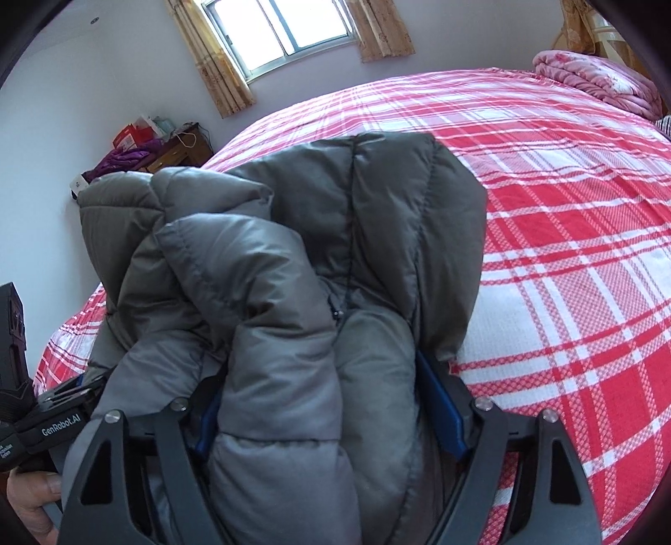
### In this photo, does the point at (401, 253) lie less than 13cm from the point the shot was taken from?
yes

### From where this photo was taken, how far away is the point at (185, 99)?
154.8cm or so.

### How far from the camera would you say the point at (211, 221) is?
The camera is 9.3cm from the point at (211, 221).

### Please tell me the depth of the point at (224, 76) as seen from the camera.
137.0cm or so.

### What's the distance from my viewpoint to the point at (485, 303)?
I'd estimate 10.9cm.

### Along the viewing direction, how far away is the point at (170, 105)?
It's about 157.1cm away.

